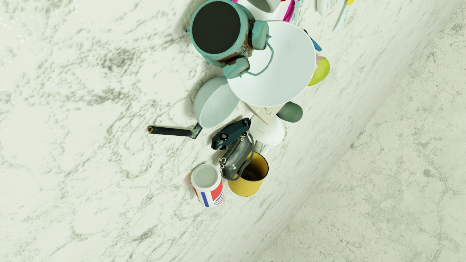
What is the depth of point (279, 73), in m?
0.516
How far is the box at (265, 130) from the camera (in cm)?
87.3
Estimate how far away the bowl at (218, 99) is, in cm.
60.0
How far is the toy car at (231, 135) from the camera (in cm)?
75.6
